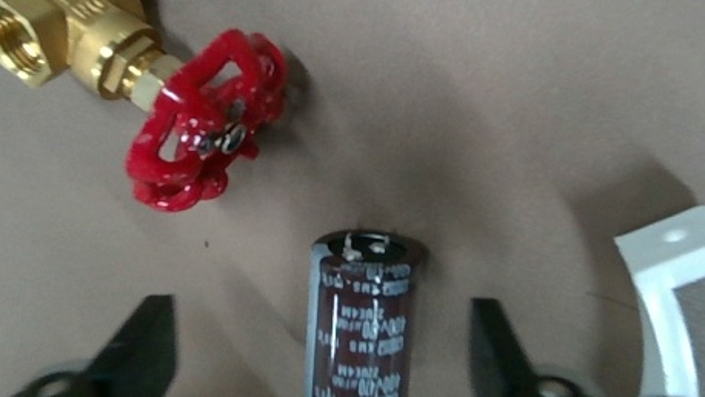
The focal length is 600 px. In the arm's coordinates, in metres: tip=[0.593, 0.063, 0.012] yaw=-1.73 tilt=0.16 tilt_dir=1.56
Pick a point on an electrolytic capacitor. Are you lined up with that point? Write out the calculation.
Electrolytic capacitor: pixel (357, 325)
Where the gripper would land: (321, 338)
Error right in the picture ≈ 0.013 m
Error up in the picture ≈ 0.009 m
Picture right, in the arm's axes = (cos(yaw), sin(yaw)) = (cos(-1.73), sin(-1.73)) = (-0.159, -0.987)
Picture up, in the arm's axes = (-sin(yaw), cos(yaw)) = (0.987, -0.159)
Move = error right × picture right + error up × picture up = 0.013 × (-0.159, -0.987) + 0.009 × (0.987, -0.159) = (0.007, -0.014) m
New position = tip + move = (0.593, 0.063) + (0.007, -0.014) = (0.600, 0.049) m
Length of the move = √(0.007² + (-0.014)²) = 0.016 m
Lined up (within 0.02 m)? 0.016 < 0.02, so yes
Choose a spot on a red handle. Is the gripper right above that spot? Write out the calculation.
Red handle: pixel (151, 162)
Where the gripper would land: (321, 338)
Error right in the picture ≈ -0.030 m
Error up in the picture ≈ 0.055 m
Picture right, in the arm's axes = (cos(yaw), sin(yaw)) = (cos(-1.73), sin(-1.73)) = (-0.159, -0.987)
Picture up, in the arm's axes = (-sin(yaw), cos(yaw)) = (0.987, -0.159)
Move = error right × picture right + error up × picture up = -0.030 × (-0.159, -0.987) + 0.055 × (0.987, -0.159) = (0.059, 0.021) m
New position = tip + move = (0.593, 0.063) + (0.059, 0.021) = (0.652, 0.084) m
Length of the move = √(0.059² + 0.021²) = 0.063 m
Lined up (within 0.02 m)? 0.063 ≥ 0.02, so no
